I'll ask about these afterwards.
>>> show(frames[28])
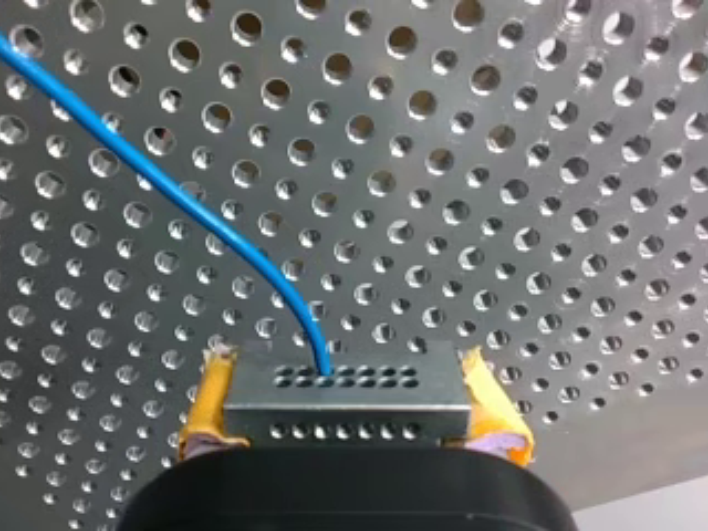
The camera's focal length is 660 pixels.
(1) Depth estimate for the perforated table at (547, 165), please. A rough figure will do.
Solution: 22 cm
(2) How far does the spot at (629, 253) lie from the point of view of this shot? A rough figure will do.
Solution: 24 cm
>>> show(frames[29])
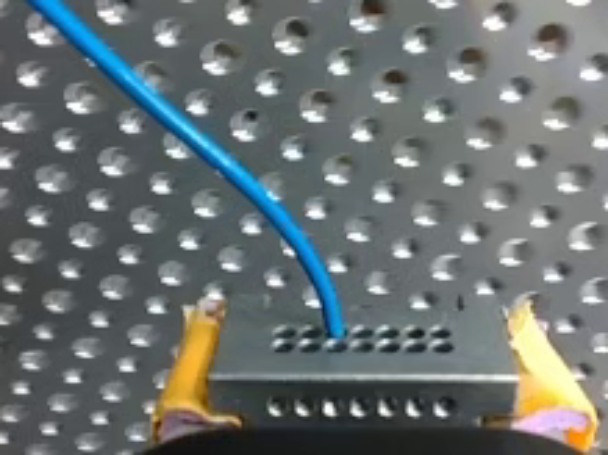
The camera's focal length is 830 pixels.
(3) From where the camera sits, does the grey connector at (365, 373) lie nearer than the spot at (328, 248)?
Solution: Yes
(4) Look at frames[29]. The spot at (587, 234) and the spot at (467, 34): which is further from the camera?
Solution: The spot at (587, 234)
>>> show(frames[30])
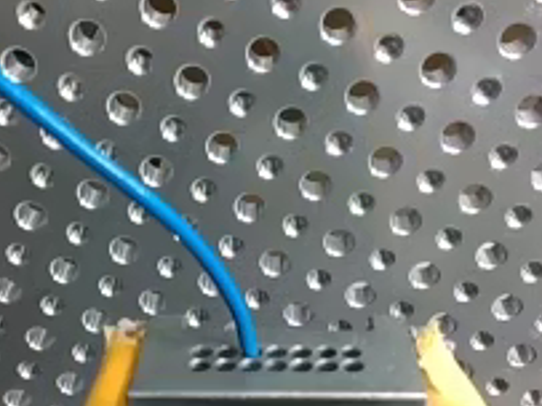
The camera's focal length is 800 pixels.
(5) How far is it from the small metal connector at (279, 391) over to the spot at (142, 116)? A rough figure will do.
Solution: 12 cm
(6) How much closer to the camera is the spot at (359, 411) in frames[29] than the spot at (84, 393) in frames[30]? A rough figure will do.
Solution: 15 cm
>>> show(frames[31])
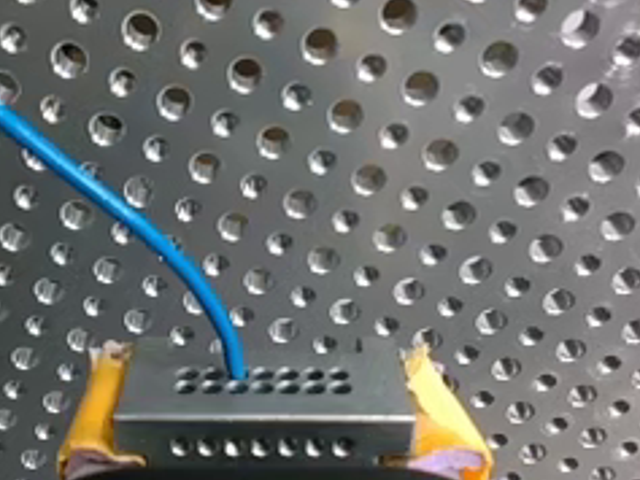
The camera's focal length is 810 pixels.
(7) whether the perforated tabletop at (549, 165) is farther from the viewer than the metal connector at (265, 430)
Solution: Yes
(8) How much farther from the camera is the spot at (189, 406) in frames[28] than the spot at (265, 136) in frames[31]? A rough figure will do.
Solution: 5 cm
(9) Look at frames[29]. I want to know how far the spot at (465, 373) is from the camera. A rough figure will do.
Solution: 11 cm
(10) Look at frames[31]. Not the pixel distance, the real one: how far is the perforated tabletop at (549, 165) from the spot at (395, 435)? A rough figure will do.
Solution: 14 cm
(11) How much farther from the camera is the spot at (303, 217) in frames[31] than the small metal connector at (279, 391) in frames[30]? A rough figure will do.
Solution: 12 cm
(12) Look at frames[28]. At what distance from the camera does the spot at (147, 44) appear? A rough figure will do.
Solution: 19 cm
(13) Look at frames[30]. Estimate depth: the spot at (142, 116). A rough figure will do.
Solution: 22 cm
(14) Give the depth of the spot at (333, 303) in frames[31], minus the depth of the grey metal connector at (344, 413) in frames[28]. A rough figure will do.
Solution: 14 cm
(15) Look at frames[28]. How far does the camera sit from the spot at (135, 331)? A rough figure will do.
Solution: 25 cm
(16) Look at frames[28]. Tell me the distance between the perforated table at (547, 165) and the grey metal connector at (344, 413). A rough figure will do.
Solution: 14 cm
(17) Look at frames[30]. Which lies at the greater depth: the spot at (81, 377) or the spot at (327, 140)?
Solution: The spot at (81, 377)
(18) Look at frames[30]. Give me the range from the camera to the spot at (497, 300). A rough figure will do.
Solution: 25 cm
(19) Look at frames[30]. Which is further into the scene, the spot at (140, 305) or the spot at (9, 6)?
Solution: The spot at (140, 305)
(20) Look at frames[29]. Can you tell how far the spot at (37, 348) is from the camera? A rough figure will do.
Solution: 28 cm
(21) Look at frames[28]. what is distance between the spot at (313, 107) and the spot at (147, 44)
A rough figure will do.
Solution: 5 cm
